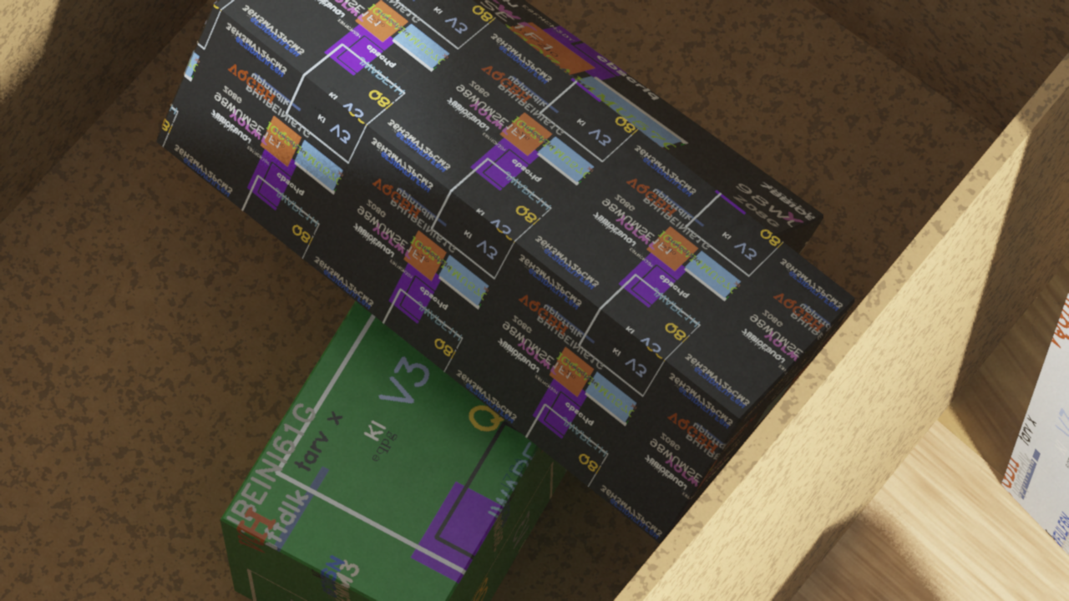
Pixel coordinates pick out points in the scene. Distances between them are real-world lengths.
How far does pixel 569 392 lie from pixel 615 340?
0.031 meters

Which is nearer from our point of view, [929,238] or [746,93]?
[929,238]

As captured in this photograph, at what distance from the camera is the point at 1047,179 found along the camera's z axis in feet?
3.924

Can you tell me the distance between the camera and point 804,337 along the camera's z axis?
1.187 meters

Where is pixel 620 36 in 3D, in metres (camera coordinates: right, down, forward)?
(0.030, -0.093, 1.368)

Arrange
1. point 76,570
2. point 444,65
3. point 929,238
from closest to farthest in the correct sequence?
point 929,238 < point 444,65 < point 76,570

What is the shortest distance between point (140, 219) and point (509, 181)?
0.659 feet

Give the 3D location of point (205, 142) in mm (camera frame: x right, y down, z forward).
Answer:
(-103, -50, 1223)

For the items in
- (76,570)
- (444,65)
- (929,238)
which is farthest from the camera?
(76,570)

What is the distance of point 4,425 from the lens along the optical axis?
4.300 feet

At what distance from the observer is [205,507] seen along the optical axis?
130.0 centimetres

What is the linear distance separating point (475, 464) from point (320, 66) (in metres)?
0.138

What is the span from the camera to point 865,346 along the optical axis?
1.108 metres

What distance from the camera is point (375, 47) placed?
3.942ft

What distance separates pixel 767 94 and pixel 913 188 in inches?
2.41

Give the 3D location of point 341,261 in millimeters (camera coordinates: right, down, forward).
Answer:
(-60, -12, 1217)

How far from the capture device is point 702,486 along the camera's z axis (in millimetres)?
1190

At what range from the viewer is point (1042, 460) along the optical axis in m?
1.259

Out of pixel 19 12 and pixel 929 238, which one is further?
pixel 19 12

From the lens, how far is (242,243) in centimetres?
133.7

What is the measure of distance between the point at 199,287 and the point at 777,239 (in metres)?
0.225

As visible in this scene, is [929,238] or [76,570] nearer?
[929,238]

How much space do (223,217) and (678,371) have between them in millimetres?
240
